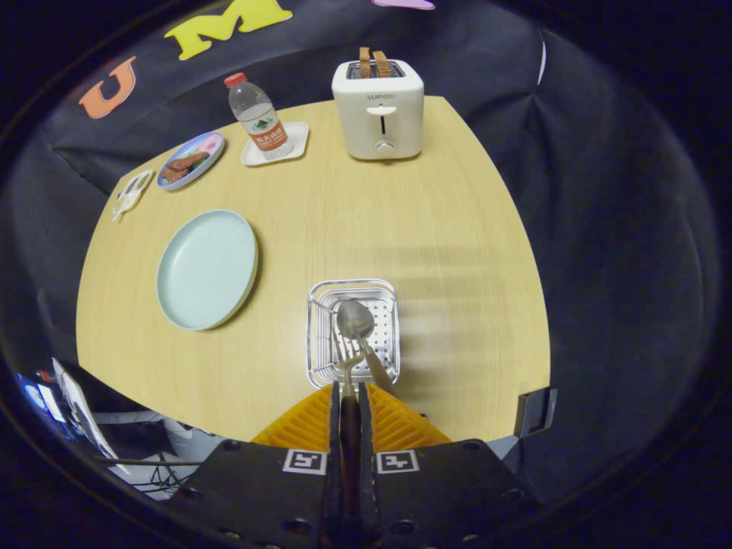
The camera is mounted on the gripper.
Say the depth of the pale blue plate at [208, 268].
Close to 33.2cm.
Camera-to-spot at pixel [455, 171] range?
About 37.1cm.
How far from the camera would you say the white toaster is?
25.5cm.
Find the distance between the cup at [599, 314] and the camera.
I don't see the cup anywhere in the frame.
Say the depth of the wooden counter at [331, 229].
34.7cm.
